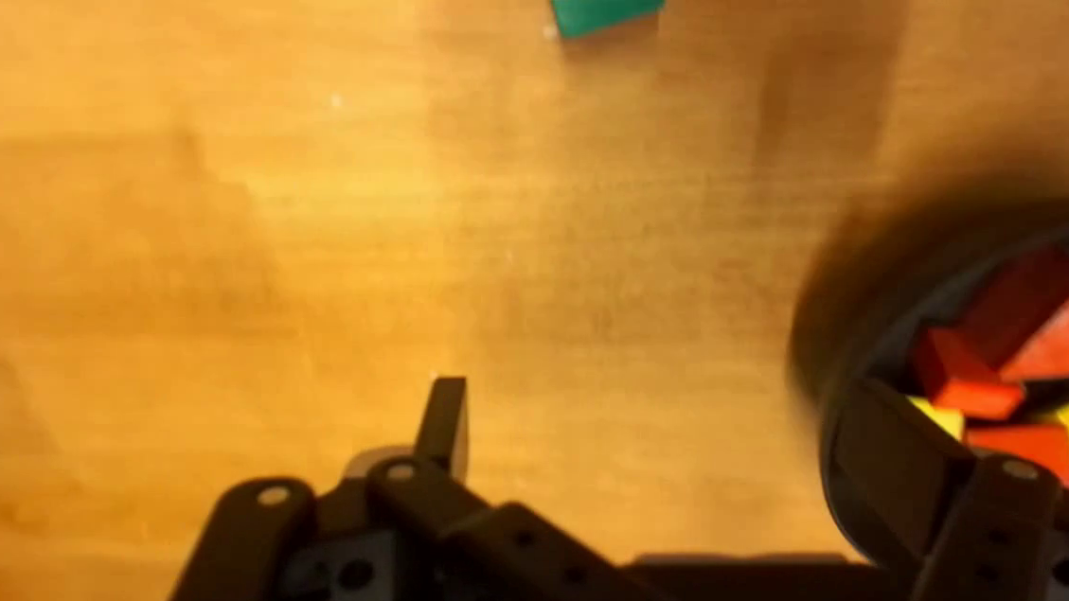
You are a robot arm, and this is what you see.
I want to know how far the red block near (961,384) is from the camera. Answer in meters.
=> ~0.26 meters
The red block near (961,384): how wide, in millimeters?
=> ~24 millimeters
